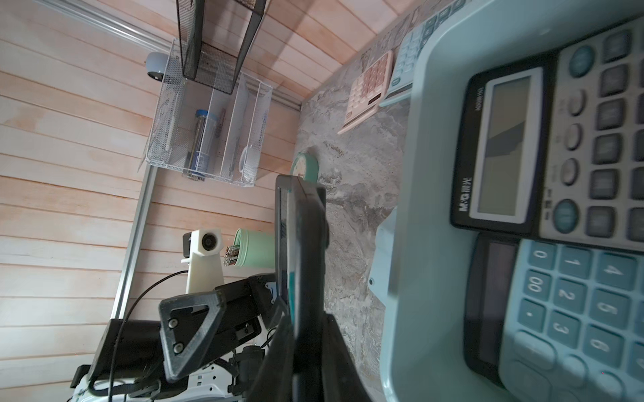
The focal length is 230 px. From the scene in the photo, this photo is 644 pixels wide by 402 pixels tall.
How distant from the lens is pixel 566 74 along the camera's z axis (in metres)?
0.156

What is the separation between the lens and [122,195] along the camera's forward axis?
0.660m

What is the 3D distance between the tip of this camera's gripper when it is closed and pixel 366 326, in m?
0.353

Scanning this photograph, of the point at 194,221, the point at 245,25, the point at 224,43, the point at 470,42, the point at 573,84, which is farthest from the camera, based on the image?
the point at 194,221

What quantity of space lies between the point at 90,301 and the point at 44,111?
490 mm

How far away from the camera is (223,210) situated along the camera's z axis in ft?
2.573

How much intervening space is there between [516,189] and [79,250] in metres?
0.919

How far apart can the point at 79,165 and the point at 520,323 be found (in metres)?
0.921

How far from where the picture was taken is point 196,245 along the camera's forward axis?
260 millimetres

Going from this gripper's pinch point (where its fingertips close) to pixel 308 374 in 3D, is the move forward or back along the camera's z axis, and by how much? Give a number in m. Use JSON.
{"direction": "back", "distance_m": 0.022}

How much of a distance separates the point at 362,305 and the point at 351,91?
441mm

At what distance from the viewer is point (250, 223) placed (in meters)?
0.824

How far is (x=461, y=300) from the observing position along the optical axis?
8.08 inches

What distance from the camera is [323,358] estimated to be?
0.069 meters

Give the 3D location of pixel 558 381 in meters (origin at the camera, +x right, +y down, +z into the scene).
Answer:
(0.166, 0.113, 0.149)

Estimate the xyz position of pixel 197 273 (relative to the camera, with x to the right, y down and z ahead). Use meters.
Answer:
(-0.123, 0.077, 0.247)

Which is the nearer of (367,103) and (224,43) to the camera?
(367,103)

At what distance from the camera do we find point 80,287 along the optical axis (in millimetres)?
623

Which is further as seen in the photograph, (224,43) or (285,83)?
(285,83)

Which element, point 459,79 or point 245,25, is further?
point 245,25

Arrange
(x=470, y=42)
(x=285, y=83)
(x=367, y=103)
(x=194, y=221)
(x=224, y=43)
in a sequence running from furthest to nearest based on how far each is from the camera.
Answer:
(x=285, y=83), (x=194, y=221), (x=224, y=43), (x=367, y=103), (x=470, y=42)

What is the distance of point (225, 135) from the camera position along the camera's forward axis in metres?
0.748

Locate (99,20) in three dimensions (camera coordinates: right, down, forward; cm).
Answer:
(-57.5, -45.6, 61.7)

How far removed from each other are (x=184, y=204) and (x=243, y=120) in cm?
32.5

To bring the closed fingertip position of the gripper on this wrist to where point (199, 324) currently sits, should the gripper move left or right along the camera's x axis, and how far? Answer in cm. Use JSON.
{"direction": "left", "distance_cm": 9.9}

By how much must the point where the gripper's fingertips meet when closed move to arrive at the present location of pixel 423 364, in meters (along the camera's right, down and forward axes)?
(0.092, 0.074, 0.085)

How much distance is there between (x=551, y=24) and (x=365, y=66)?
1.387ft
